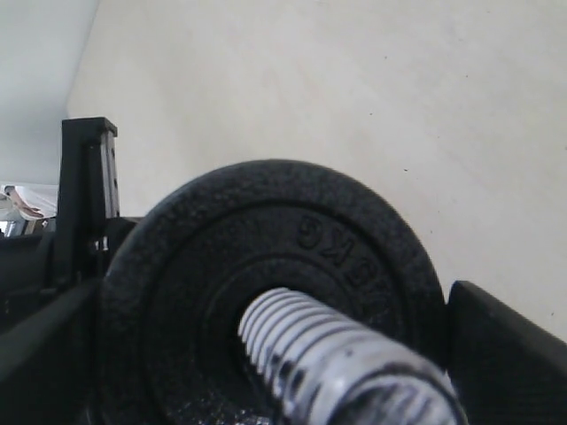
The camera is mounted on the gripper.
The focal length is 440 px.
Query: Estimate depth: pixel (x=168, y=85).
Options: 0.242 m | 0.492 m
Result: 0.492 m
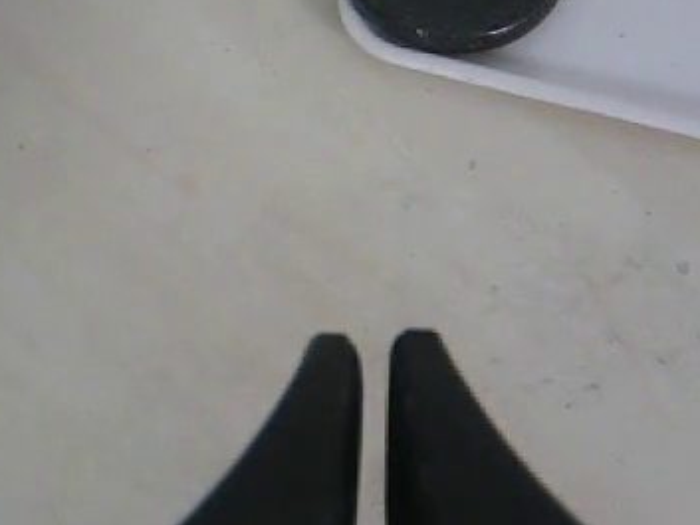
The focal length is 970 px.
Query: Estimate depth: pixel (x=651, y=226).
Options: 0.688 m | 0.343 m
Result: 0.343 m
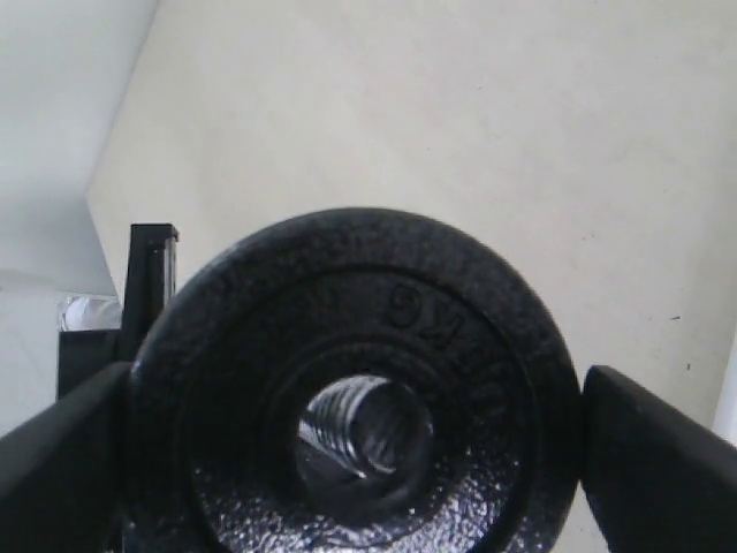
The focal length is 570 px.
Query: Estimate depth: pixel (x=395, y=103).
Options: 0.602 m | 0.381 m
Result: 0.381 m
